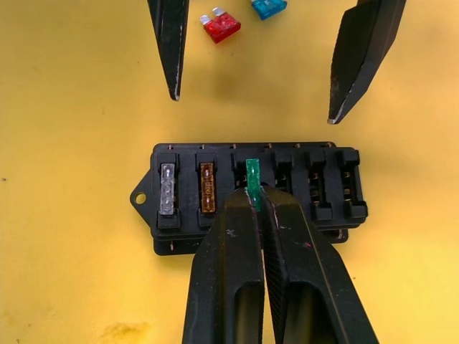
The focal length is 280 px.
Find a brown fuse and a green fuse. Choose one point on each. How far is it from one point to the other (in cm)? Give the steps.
Brown fuse: at (206, 188), depth: about 11.5 cm
Green fuse: at (252, 182), depth: about 10.3 cm
Offset in the image plane: about 1.8 cm
Depth offset = 11.5 - 10.3 = 1.2 cm
Distance = sqrt(offset in the image plane^2 + depth offset^2) = sqrt(1.8^2 + 1.2^2) = 2.2 cm
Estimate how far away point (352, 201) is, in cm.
12.6
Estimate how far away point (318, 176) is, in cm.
12.7
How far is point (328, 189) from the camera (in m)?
0.124
